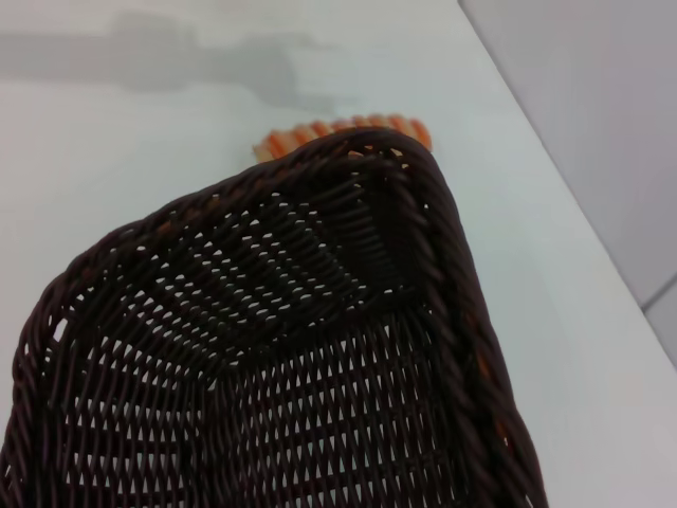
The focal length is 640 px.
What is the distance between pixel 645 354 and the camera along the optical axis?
19.08 inches

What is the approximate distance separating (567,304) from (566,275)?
29 millimetres

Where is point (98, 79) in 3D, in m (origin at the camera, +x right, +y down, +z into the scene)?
(-0.197, -0.141, 0.517)

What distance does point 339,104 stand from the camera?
0.574 meters

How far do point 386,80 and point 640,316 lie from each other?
0.308 metres

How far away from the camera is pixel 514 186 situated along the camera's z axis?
0.569 metres

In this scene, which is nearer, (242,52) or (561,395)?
(561,395)

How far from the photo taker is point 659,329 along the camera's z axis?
49.5 cm

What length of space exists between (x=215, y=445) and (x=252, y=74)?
0.345 m

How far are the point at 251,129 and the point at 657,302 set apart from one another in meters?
0.347

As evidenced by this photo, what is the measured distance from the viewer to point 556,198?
57.3cm

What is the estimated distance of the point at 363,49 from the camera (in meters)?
0.637

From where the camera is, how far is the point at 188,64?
556 mm

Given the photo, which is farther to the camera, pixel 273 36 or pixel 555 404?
pixel 273 36

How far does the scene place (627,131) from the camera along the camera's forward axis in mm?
517

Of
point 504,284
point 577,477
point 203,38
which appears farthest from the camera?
point 203,38

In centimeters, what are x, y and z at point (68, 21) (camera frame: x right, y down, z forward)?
(-23.6, -20.0, 55.2)
